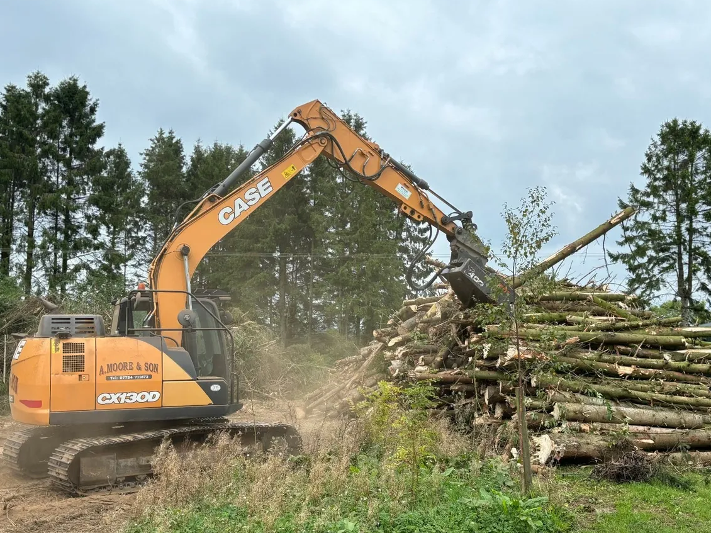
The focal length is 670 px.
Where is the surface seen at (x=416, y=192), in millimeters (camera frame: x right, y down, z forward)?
(1072, -1310, 11754)

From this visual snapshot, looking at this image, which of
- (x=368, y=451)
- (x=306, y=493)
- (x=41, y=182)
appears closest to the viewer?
(x=306, y=493)

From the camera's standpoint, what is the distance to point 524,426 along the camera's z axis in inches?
276

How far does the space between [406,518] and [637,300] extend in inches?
352

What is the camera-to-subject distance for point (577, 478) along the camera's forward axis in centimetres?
851

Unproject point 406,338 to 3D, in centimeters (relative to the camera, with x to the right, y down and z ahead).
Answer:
(105, 149, 1384)

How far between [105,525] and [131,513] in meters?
0.32

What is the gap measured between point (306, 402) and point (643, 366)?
26.7ft

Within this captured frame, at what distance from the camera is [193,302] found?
931cm

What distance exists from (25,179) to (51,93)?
4.80 meters

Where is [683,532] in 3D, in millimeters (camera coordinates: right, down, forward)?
(3173, 2579, 6432)

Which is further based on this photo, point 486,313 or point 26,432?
point 26,432

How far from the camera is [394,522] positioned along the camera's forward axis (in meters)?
6.17

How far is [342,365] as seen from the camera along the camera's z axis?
58.7ft

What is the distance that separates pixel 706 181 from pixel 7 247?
31.1 metres

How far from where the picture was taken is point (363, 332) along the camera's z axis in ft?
108

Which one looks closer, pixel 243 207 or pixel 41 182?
pixel 243 207

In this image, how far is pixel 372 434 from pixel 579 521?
10.3 feet

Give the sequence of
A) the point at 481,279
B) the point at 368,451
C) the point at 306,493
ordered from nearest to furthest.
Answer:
the point at 306,493, the point at 368,451, the point at 481,279

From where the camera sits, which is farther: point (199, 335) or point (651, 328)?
point (651, 328)

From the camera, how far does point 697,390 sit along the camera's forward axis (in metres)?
10.7

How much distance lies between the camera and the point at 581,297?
12.2m

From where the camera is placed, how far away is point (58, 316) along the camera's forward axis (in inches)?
337
